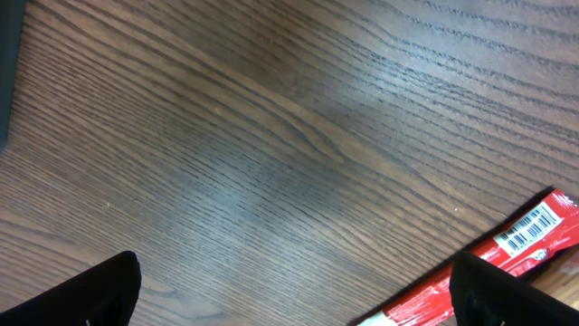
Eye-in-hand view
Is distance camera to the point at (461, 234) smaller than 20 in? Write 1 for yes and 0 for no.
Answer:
1
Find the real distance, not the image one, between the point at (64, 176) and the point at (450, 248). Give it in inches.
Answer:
9.8
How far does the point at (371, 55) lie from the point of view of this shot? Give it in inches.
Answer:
5.8
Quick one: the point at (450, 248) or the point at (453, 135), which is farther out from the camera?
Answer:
point at (450, 248)
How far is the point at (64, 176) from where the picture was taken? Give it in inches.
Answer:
7.3
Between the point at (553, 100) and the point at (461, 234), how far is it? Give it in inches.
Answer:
3.4
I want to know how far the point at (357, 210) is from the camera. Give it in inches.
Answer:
7.0
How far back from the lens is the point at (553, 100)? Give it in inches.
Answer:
5.8
